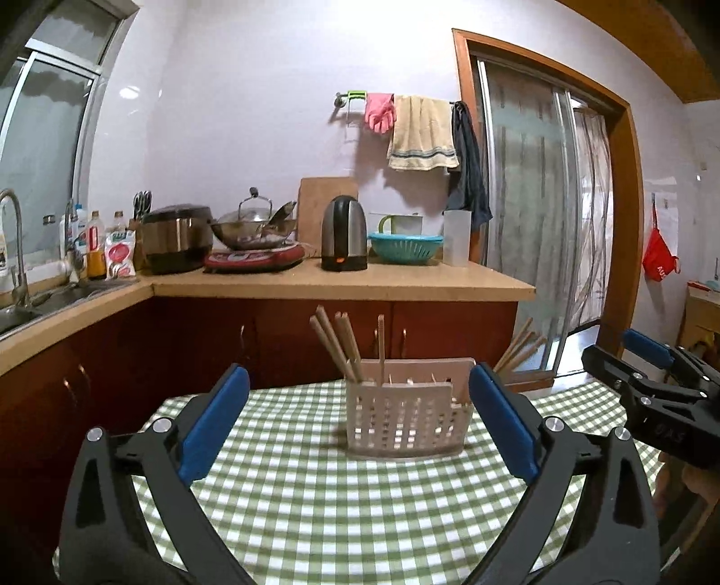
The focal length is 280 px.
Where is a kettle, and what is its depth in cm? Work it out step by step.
Pixel: (344, 234)
Opposite edges: (321, 233), (366, 233)
Size in pixels = 366 - 321 = 45 px
True size ≈ 14.1 cm
Distance = focal length × true size / size in pixels = 280 × 14.1 / 45 = 87.7 cm
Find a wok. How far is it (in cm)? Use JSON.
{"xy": [254, 229], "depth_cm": 82.0}
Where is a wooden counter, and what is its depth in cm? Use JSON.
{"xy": [342, 281], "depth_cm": 70.6}
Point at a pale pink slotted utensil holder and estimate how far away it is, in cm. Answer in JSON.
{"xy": [402, 416], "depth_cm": 33.8}
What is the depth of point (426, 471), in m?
0.333
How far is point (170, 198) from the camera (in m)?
1.159
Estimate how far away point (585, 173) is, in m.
1.351
